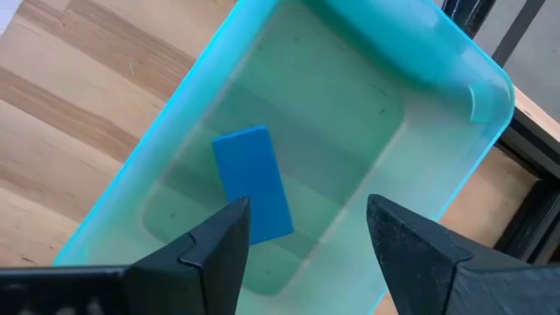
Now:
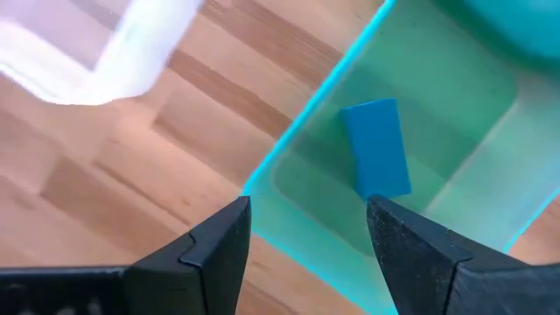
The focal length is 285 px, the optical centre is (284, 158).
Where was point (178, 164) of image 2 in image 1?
[11, 213]
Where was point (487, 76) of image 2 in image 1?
[376, 94]
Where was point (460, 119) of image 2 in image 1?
[351, 140]
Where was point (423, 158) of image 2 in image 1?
[315, 185]
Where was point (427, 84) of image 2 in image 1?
[314, 104]
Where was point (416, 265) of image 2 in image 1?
on the gripper
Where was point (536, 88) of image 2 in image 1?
[422, 107]
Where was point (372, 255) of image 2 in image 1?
[267, 294]
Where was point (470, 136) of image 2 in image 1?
[362, 158]
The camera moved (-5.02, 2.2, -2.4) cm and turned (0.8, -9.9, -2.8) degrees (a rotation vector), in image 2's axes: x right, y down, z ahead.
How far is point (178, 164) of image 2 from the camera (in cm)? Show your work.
Match in image 1: (11, 213)
Lens distortion: small
Corrected for the turn = (11, 213) rotated by (-0.8, 9.9, 2.8) degrees = (90, 199)
Shift in x = 90 − 178 = -88 px
Pixels from centre = 90 − 284 = -194 px
Depth = (focal length × move right − pixels from centre × move ahead) ÷ shift = (285 × (-5.02) − (-194) × (-2.4)) ÷ (-88) = (-1430.7 − 465.6) ÷ (-88) = -1896.3 ÷ (-88) = 21.5 cm
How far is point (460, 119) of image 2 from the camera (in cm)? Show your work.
Match in image 1: (351, 140)
Lens distortion: small
Corrected for the turn = (351, 140) rotated by (-0.8, 9.9, 2.8) degrees = (406, 148)
Shift in x = 406 − 460 = -54 px
Pixels from centre = 406 − 284 = 122 px
Depth = (focal length × move right − pixels from centre × move ahead) ÷ shift = (285 × (-5.02) − 122 × (-2.4)) ÷ (-54) = (-1430.7 − (-292.8)) ÷ (-54) = -1137.9 ÷ (-54) = 21.1 cm
